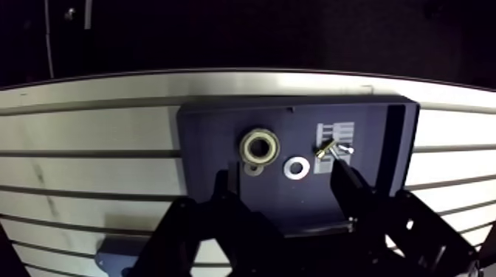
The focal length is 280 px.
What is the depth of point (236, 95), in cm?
23.7
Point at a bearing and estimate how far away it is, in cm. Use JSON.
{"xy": [260, 146], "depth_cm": 24.6}
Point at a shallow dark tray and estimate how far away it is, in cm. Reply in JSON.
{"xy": [210, 129], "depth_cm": 24.2}
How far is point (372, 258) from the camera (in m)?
0.078
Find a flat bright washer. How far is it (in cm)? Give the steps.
Position in the image: (297, 168)
Edges: (283, 167), (309, 167)
Span in the image = 309 - 283 = 26 px
True span ~ 2.4 cm
Depth = focal length * true span / span in the image = 280 * 2.4 / 26 = 25.8 cm
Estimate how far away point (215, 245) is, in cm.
30.4
